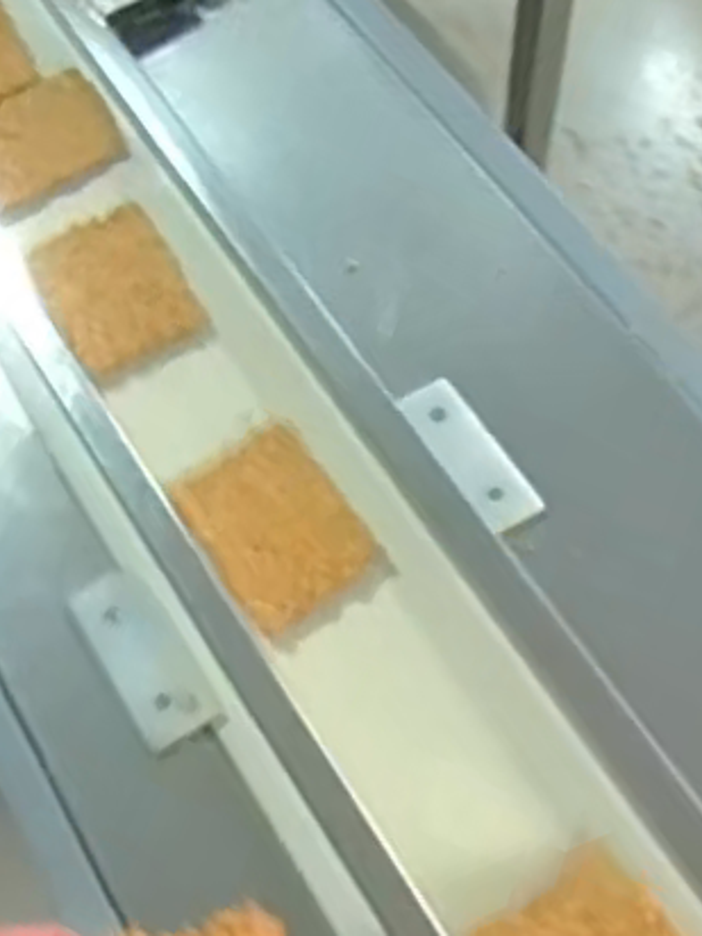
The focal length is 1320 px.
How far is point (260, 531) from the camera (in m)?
0.62
